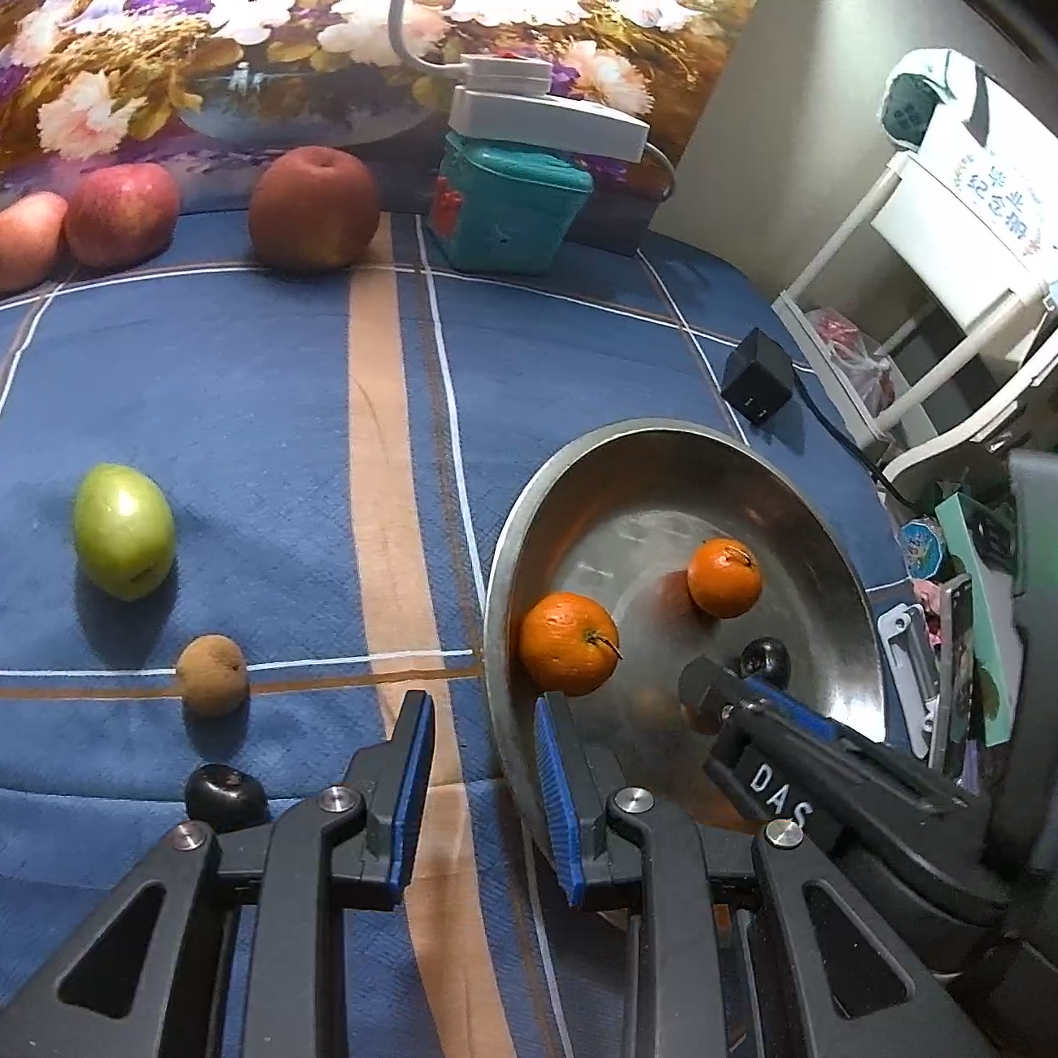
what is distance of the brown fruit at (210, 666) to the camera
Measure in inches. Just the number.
5

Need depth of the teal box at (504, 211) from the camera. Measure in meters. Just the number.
0.23

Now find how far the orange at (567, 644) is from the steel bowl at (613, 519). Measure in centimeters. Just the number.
8

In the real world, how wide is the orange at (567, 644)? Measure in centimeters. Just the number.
4

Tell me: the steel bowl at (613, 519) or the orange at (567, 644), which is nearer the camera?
orange

